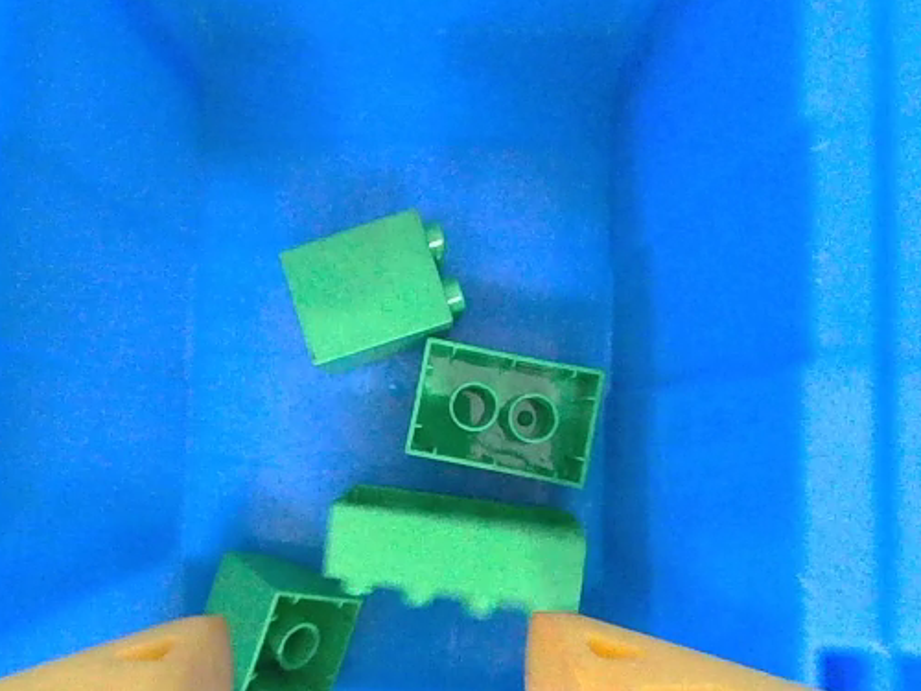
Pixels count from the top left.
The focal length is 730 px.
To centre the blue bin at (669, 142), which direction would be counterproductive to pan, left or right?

left

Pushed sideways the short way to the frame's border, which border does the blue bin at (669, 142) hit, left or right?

right

